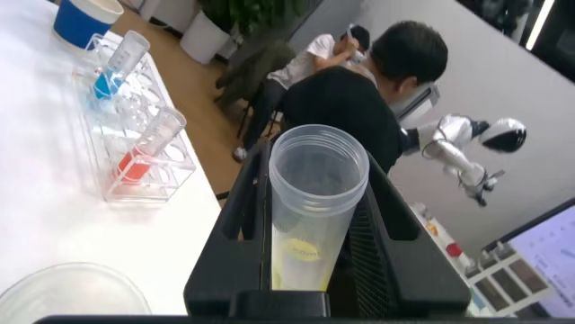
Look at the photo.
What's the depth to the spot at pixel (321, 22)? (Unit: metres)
Depth: 3.180 metres.
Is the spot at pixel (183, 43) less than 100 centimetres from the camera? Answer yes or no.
no
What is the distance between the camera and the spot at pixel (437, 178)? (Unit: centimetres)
Maybe 276.7 centimetres.
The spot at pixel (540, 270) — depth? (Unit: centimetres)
Approximately 207.2 centimetres.
